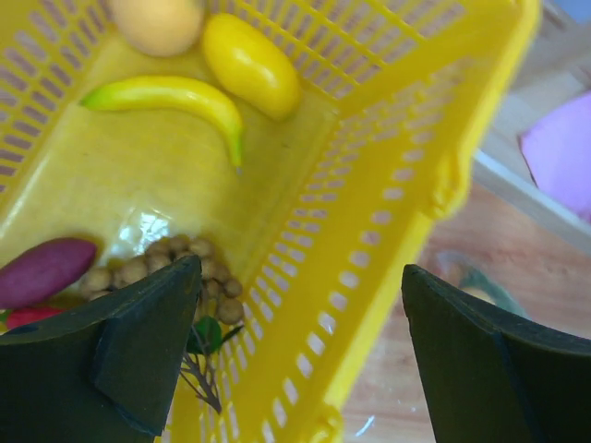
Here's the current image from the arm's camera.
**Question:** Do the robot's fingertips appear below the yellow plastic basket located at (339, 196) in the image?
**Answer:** Yes.

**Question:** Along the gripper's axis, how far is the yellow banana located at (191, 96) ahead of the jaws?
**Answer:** The remaining forward travel before the fingers are even with the yellow banana located at (191, 96) is 9.6 inches.

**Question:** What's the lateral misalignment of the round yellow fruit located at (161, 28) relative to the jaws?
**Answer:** Measured sideways from the fingers, the position of the round yellow fruit located at (161, 28) is 5.2 inches left.

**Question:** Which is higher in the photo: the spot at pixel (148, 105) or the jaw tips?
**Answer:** In the photo, the spot at pixel (148, 105) appears higher than the jaw tips.

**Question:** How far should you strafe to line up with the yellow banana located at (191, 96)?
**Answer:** The arm's lateral step to align the jaws with the yellow banana located at (191, 96) is 4.5 inches left.

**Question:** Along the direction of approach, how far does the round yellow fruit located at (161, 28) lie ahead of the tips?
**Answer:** Along the gripper's pointing direction, the round yellow fruit located at (161, 28) lies ahead of the fingertips by 10.2 inches.

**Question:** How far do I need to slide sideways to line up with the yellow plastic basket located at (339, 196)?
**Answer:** Relative to the jaws, the side-to-side position of the yellow plastic basket is 1.3 inches right.

